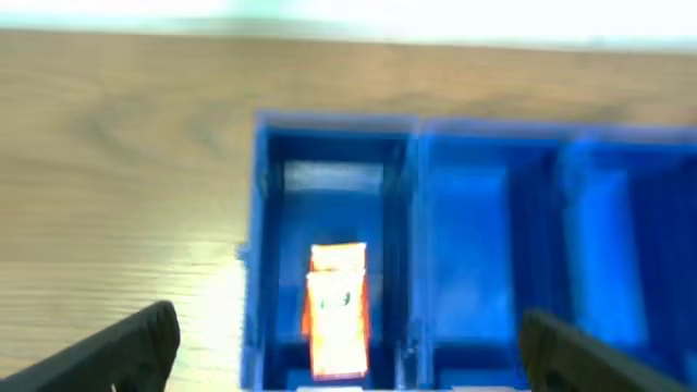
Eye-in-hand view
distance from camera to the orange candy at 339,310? 22 cm, roughly.
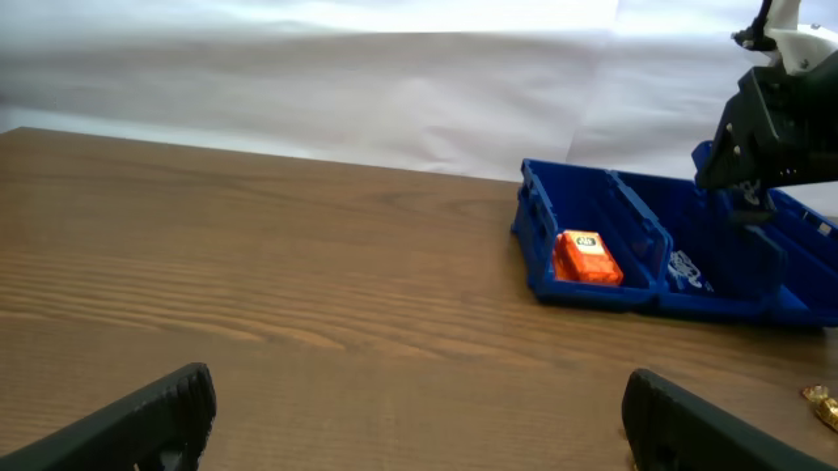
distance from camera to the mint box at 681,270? 43 cm, roughly.
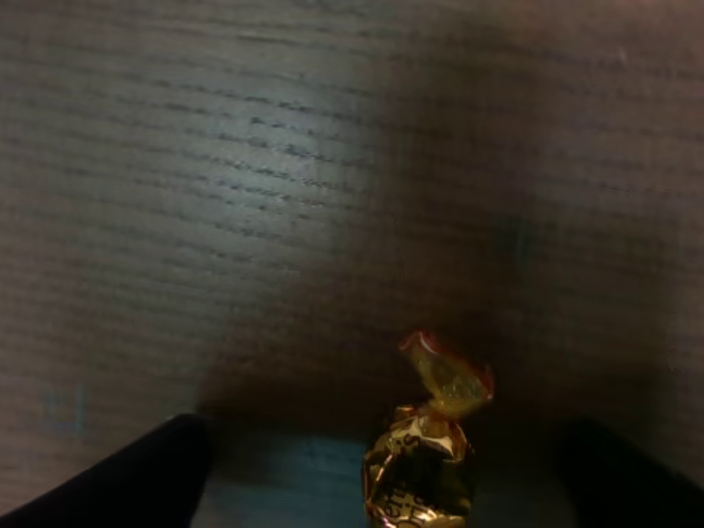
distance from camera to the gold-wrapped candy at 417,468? 8 cm, roughly.
